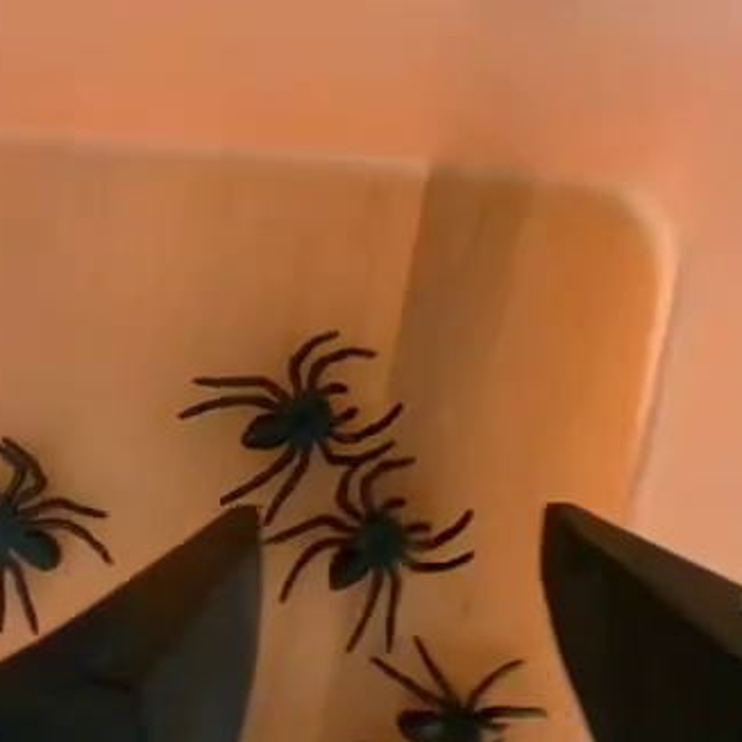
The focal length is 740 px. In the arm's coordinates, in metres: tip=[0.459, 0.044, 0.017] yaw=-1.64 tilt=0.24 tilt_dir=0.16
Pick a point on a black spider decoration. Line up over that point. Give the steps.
Black spider decoration: at (457, 727)
Where the gripper would land: (409, 498)
Gap right in the picture ≈ 0.010 m
Gap up in the picture ≈ -0.043 m
Picture right, in the arm's axes = (cos(yaw), sin(yaw)) = (cos(-1.64), sin(-1.64)) = (-0.069, -0.998)
Picture up, in the arm's axes = (-sin(yaw), cos(yaw)) = (0.998, -0.069)
Move = gap right * picture right + gap up * picture up = 0.010 * (-0.069, -0.998) + (-0.043) * (0.998, -0.069) = (-0.044, -0.007) m
New position = tip + move = (0.459, 0.044) + (-0.044, -0.007) = (0.415, 0.037) m
Distance to move = sqrt((-0.044)^2 + (-0.007)^2) = 0.045 m
Lined up before moving (within 0.02 m)? 0.045 >= 0.02, so no
